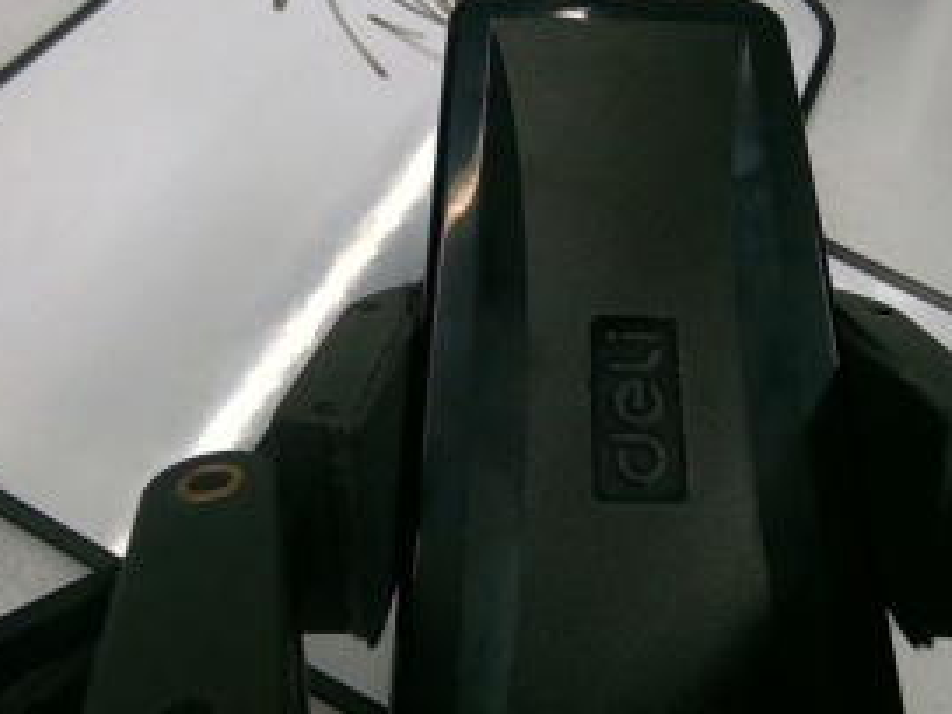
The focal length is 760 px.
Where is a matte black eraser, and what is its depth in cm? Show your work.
Position in the image: (621, 348)
Opposite edges: (428, 353), (831, 353)
Size in the image = 831 - 428 = 403 px
Physical size ≈ 4.2 cm
Depth = focal length * physical size / size in the image = 760 * 4.2 / 403 = 7.9 cm
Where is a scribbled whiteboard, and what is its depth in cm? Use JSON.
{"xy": [71, 225], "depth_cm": 14.8}
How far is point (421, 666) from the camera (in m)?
0.065
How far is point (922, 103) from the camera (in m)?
0.205
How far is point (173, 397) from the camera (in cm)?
13.4
